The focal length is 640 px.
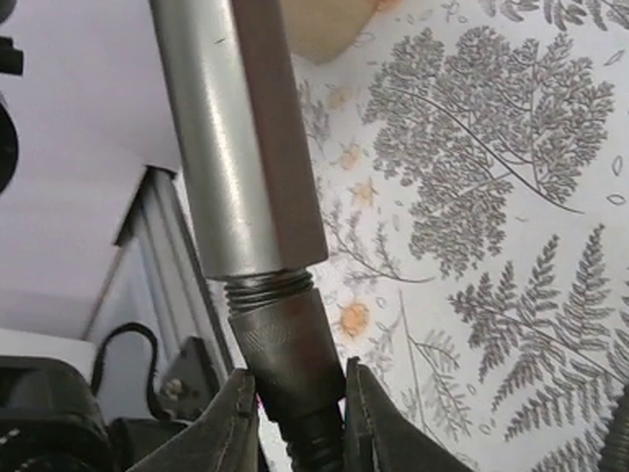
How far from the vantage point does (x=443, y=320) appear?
0.27 metres

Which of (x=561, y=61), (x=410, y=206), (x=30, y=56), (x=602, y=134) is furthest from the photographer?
(x=30, y=56)

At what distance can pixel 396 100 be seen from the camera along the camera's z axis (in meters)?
0.34

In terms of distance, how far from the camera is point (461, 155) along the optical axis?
0.29m

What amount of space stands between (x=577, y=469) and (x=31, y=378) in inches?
10.68

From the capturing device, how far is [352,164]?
0.36 meters

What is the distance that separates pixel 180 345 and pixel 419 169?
262 mm

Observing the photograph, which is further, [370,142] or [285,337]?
[370,142]

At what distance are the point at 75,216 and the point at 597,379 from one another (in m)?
0.54

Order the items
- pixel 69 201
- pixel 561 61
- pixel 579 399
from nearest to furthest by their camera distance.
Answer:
pixel 579 399
pixel 561 61
pixel 69 201

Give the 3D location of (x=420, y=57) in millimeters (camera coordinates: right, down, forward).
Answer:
(53, -89, 331)

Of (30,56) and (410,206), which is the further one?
(30,56)

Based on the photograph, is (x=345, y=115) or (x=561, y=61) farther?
(x=345, y=115)

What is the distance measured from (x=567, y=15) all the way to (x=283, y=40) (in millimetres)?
168

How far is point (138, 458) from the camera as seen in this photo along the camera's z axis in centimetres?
34.7

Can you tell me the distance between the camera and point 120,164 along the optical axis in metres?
0.61

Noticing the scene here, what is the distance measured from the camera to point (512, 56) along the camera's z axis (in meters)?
0.28

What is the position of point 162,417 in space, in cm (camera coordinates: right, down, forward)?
(-10.3, 12.3, 42.6)

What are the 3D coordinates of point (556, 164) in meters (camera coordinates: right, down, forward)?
(0.091, -0.027, 0.245)

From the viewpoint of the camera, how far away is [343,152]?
0.37 metres

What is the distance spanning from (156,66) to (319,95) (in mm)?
228

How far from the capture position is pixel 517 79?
0.899 feet

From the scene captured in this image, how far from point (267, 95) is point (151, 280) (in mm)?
466
